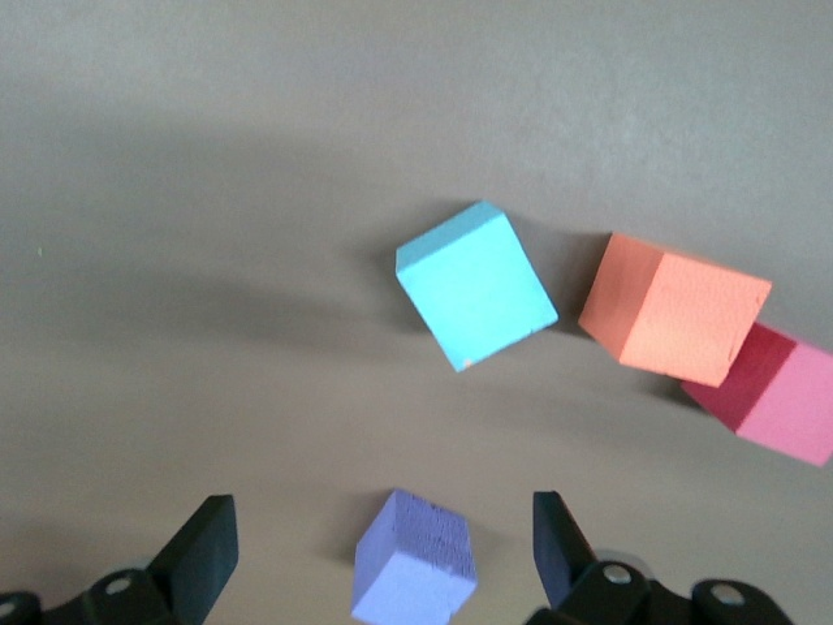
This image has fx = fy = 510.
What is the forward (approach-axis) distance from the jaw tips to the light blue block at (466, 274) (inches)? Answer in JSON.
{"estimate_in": 3.4}
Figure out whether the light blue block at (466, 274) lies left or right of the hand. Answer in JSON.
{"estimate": "right"}
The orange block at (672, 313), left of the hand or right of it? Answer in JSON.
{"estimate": "right"}
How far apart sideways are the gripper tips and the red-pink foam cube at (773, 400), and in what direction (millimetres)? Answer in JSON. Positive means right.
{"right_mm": 202}
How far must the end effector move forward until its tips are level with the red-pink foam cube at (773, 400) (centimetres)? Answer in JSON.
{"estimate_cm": 10.3}
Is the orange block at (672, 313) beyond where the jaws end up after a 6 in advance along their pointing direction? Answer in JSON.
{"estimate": false}
